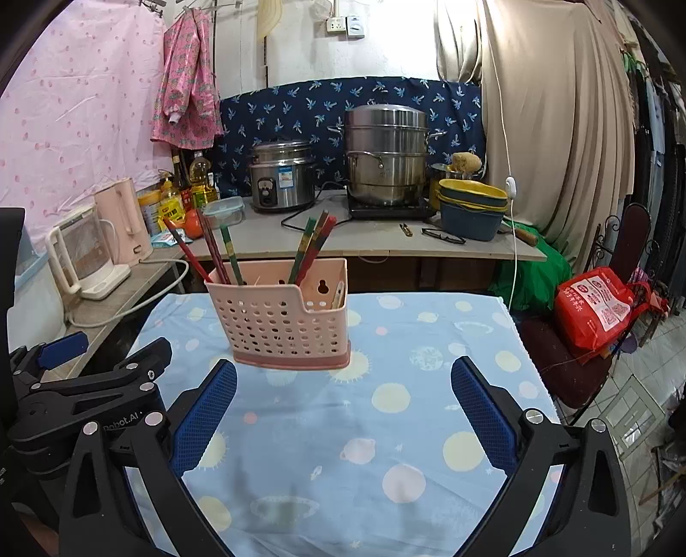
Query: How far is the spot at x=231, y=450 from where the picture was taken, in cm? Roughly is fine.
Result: 26 cm
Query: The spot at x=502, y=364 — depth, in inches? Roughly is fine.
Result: 14 in
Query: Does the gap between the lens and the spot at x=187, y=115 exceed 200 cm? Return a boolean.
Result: false
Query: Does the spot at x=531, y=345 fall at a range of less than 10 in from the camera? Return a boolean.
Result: false
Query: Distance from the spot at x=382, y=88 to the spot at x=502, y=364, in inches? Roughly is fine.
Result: 42 in
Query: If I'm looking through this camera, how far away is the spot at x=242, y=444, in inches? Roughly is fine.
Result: 10 in
